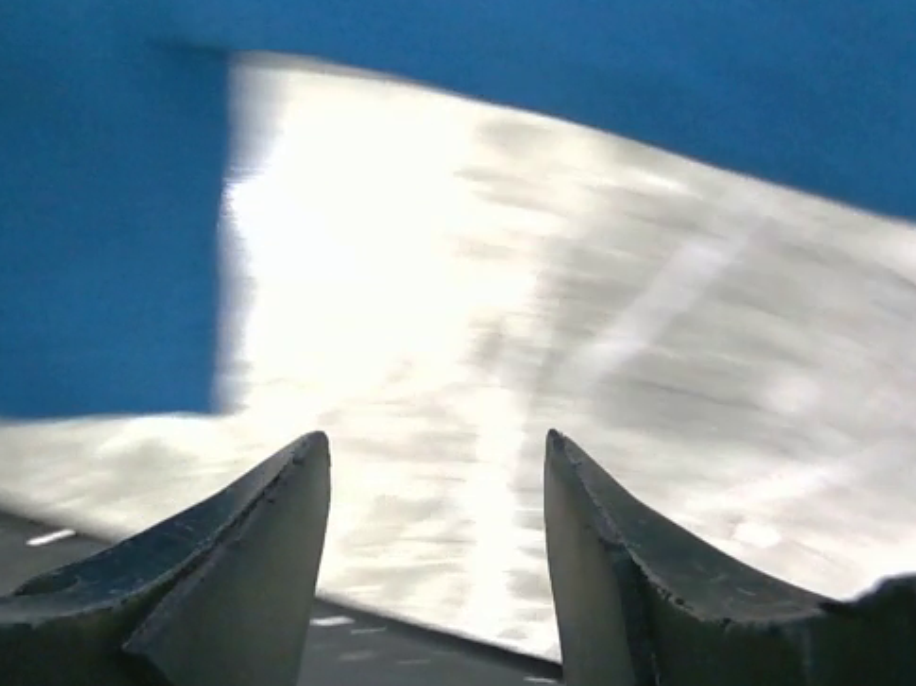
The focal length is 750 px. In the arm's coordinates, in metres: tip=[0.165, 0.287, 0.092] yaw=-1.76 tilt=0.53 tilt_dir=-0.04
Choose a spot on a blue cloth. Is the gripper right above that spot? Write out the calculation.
Blue cloth: pixel (36, 59)
Spot straight below the gripper: (469, 333)
Error right in the picture ~ -0.119 m
Error up in the picture ~ 0.078 m
Picture right, in the arm's axes = (cos(yaw), sin(yaw)) = (cos(-1.76), sin(-1.76)) = (-0.188, -0.982)
Picture up, in the arm's axes = (-sin(yaw), cos(yaw)) = (0.982, -0.188)
Move = error right * picture right + error up * picture up = -0.119 * (-0.188, -0.982) + 0.078 * (0.982, -0.188) = (0.099, 0.102) m
Goal = tip + move = (0.165, 0.287) + (0.099, 0.102) = (0.264, 0.389) m
Distance to move = sqrt(0.099**2 + 0.102**2) = 0.142 m
Lined up (within 0.02 m)? 0.142 >= 0.02, so no
